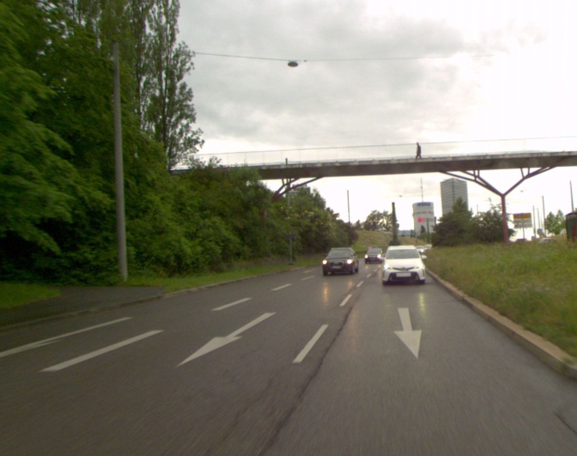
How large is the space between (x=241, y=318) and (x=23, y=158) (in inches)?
272

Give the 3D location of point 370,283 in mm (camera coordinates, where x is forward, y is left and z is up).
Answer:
(19690, -3774, -2463)

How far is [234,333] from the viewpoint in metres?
9.47

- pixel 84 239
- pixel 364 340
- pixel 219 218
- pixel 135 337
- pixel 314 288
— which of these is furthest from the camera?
pixel 219 218

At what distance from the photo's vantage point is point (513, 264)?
1497 centimetres

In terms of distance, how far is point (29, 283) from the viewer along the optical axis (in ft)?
72.6

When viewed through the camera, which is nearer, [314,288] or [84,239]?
[314,288]

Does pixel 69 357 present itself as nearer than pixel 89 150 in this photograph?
Yes

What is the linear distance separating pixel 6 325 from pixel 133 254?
11.3m

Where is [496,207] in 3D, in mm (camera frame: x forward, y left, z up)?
(48444, -24026, 2459)

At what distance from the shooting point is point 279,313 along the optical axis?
472 inches

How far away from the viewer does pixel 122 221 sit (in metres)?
23.2

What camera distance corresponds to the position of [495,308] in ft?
29.4

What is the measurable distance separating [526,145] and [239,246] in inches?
897

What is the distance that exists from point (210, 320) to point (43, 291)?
9658 mm

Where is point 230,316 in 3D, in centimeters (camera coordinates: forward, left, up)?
(1214, 133, -226)

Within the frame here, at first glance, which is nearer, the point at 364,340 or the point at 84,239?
the point at 364,340

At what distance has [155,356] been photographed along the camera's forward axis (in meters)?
7.93

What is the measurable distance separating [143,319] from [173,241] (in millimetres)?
12404

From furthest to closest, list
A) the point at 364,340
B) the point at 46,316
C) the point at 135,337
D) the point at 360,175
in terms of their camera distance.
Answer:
1. the point at 360,175
2. the point at 46,316
3. the point at 135,337
4. the point at 364,340

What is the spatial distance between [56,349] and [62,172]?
7.80m

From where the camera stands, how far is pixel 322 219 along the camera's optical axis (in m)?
49.2

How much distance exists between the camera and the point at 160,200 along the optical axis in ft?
88.2
